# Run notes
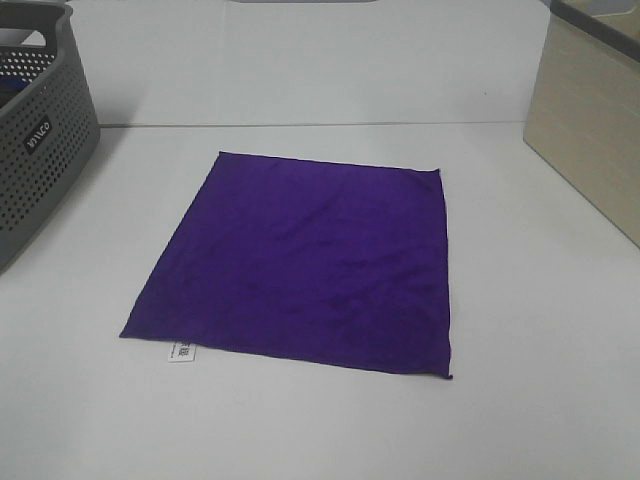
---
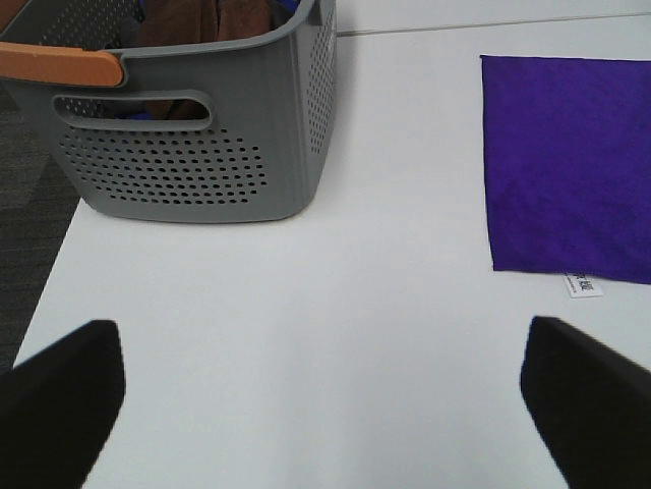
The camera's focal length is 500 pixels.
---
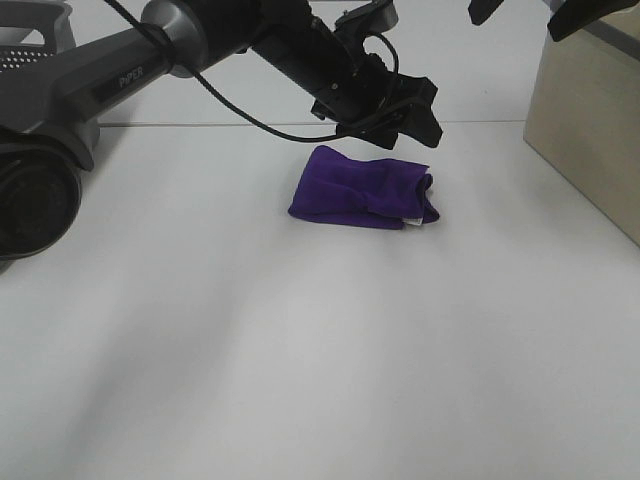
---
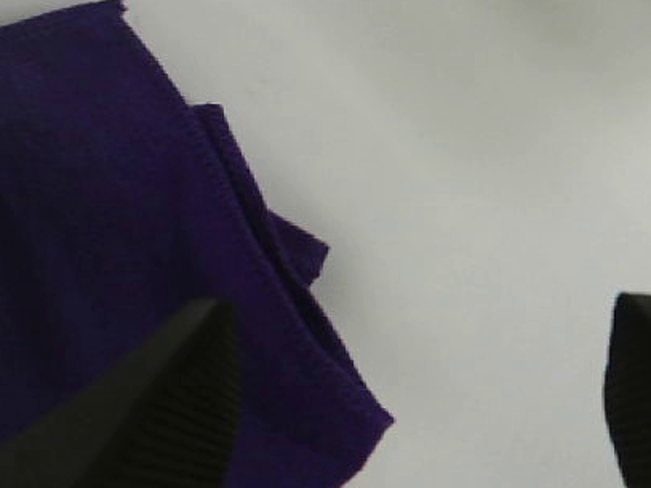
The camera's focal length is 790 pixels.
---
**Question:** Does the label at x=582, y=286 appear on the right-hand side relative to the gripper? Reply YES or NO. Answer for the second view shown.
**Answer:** YES

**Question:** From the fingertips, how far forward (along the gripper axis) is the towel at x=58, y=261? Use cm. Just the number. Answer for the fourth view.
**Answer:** 8

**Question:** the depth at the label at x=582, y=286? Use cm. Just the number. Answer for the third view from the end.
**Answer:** 41

